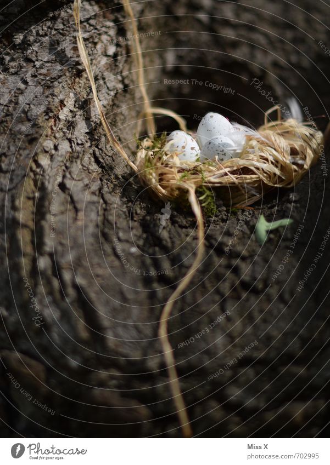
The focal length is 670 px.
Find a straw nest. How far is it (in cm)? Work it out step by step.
Pixel: (238, 173)
Edges: (140, 178), (320, 150)
Size in pixels = √((320 - 140)² + (178 - 150)²) = 182 px
True size ≈ 10.2 cm
Depth = focal length · true size / size in pixels = 670 · 10.2 / 182 = 37.5 cm
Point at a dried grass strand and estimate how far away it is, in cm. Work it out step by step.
Pixel: (169, 311)
Edges: (184, 436), (193, 188)
Size in pixels = √((193 - 184)² + (436 - 188)²) = 248 px
True size ≈ 13.1 cm
Depth = focal length · true size / size in pixels = 670 · 13.1 / 248 = 35.4 cm
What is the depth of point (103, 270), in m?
0.364
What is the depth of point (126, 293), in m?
0.363
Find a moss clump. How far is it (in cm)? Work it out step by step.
Pixel: (206, 200)
Edges: (201, 185), (212, 216)
Size in pixels = √((212 - 201)² + (216 - 185)²) = 33 px
True size ≈ 1.8 cm
Depth = focal length · true size / size in pixels = 670 · 1.8 / 33 = 36.5 cm
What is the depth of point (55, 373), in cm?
35.0
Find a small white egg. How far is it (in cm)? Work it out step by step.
Pixel: (212, 127)
Edges: (197, 136), (227, 119)
Size in pixels = √((227 - 197)² + (136 - 119)²) = 34 px
True size ≈ 2.0 cm
Depth = focal length · true size / size in pixels = 670 · 2.0 / 34 = 39.4 cm
